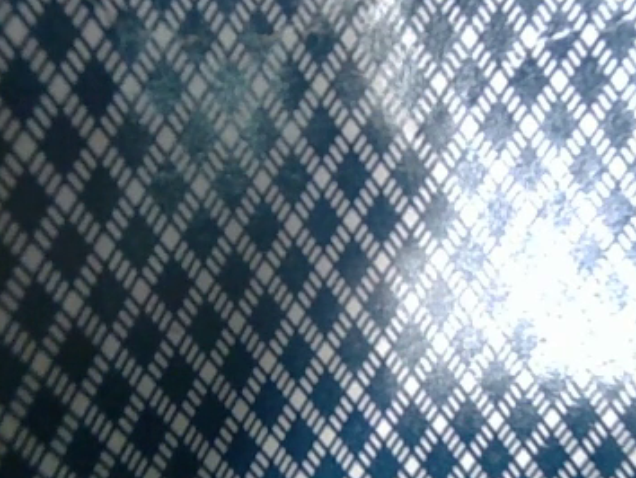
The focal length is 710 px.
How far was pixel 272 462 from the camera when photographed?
50 millimetres

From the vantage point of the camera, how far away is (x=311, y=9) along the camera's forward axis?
1.77 inches

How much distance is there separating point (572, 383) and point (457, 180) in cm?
1.7

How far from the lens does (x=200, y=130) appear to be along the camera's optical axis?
46 mm

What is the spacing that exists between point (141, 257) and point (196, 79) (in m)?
0.012

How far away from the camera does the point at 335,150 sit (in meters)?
0.047

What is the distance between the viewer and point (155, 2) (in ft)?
0.143

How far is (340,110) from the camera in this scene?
4.6cm

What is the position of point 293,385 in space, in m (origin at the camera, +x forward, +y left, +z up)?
(0.049, 0.002, -0.010)

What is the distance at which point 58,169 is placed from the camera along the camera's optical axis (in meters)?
0.044

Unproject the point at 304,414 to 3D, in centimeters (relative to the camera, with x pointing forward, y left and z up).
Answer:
(4.9, 0.1, -1.2)

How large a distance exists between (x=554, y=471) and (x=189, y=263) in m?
0.030

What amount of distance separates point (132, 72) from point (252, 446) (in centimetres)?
2.6

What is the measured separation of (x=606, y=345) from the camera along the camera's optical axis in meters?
0.050

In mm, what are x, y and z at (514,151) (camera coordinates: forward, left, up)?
(48, -13, 6)

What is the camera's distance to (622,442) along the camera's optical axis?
0.169 ft

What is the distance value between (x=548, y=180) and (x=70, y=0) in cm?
3.3
